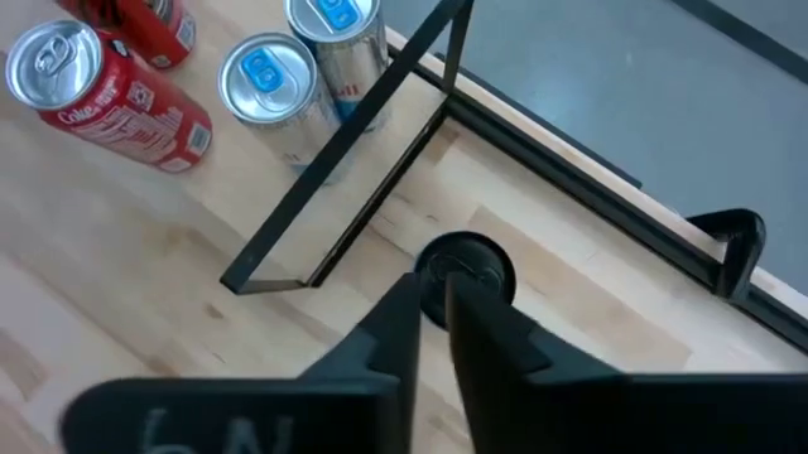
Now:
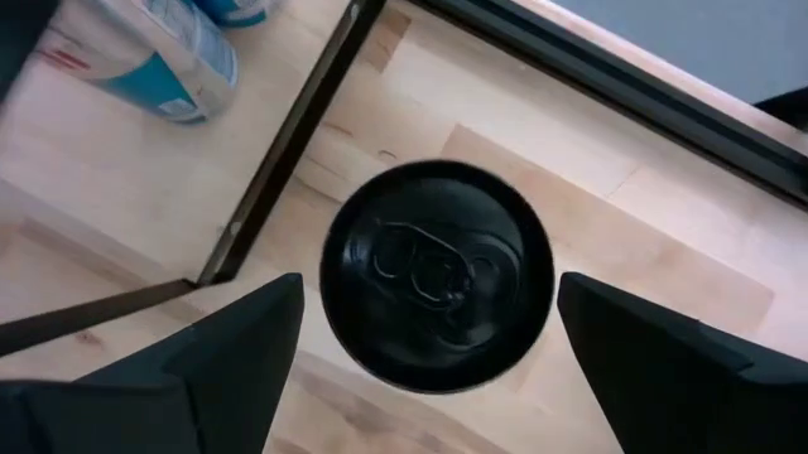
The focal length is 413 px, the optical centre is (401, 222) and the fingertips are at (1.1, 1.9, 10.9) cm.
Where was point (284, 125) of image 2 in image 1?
[374, 193]
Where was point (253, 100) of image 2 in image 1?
[359, 176]
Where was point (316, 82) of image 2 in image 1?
[396, 169]
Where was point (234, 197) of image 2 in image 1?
[338, 233]
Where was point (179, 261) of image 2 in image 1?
[296, 268]
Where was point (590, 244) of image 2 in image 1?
[562, 297]
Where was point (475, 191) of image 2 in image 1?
[489, 247]
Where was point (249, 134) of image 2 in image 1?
[355, 196]
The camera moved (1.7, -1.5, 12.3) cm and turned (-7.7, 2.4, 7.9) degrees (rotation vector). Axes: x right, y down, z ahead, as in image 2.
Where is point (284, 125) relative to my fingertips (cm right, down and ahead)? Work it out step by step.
In image 1: (374, 193)
Lens distortion: small
With the camera's turn undone = (374, 193) rotated by (7.7, -2.4, -7.9) degrees = (348, 142)
Parallax in x = 348 - 284 = 64 px
Pixels from centre = 348 - 401 = -53 px
Depth = (focal length * move right - pixels from centre * move ahead) / parallax = (413 * 1.7 - (-53) * 12.3) / 64 = (702.1 - (-651.9)) / 64 = 1354 / 64 = 21.2 cm
Right of the camera = (x - centre x) * depth / focal length = (284 - 401) * 21.2 / 413 = -6.0 cm
Down from the camera = (y - centre y) * depth / focal length = (125 - 222) * 21.2 / 413 = -5.0 cm
From the fingertips = (right, down, depth) - fingertips = (-6.0, -5.0, 21.2) - (1.1, 1.9, 10.9) = (-7.1, -6.9, 10.3) cm
Would the fingertips close on that exact spot? no
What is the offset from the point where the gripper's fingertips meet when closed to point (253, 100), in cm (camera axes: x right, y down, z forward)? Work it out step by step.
In image 1: (359, 176)
Lens distortion: small
With the camera's turn undone = (359, 176) rotated by (7.7, -2.4, -7.9) degrees = (330, 126)
Parallax in x = 330 - 253 = 77 px
Pixels from centre = 330 - 401 = -71 px
Depth = (focal length * move right - pixels from centre * move ahead) / parallax = (413 * 1.7 - (-71) * 12.3) / 77 = (702.1 - (-873.3)) / 77 = 1575.4 / 77 = 20.5 cm
Right of the camera = (x - centre x) * depth / focal length = (253 - 401) * 20.5 / 413 = -7.3 cm
Down from the camera = (y - centre y) * depth / focal length = (100 - 222) * 20.5 / 413 = -6.1 cm
From the fingertips = (right, down, depth) - fingertips = (-7.3, -6.1, 20.5) - (1.1, 1.9, 10.9) = (-8.4, -8.0, 9.6) cm
Would the fingertips close on that exact spot? no
